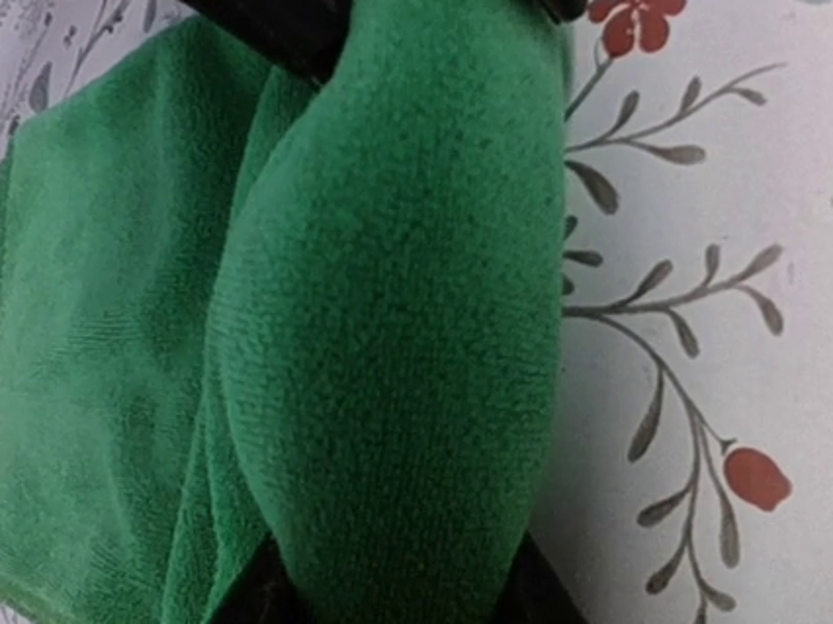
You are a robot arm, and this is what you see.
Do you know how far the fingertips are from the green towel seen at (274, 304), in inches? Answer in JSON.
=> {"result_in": 2.0}
